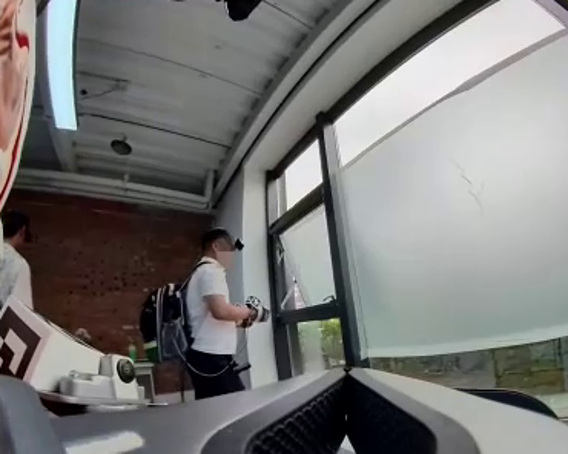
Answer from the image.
Estimate the camera's range to the spot at pixel column 140, row 195. Reply in plain English. Answer: Along the camera's viewing axis, the spot at pixel column 140, row 195 is 2.542 m out.
Quick one: depth of the spot at pixel column 303, row 270? Reply in plain English. Answer: Measured from the camera, the spot at pixel column 303, row 270 is 1.787 m away.
please estimate depth for the spot at pixel column 478, row 338
Reply in plain English. Answer: Seen from the camera, the spot at pixel column 478, row 338 lies at a depth of 0.624 m.
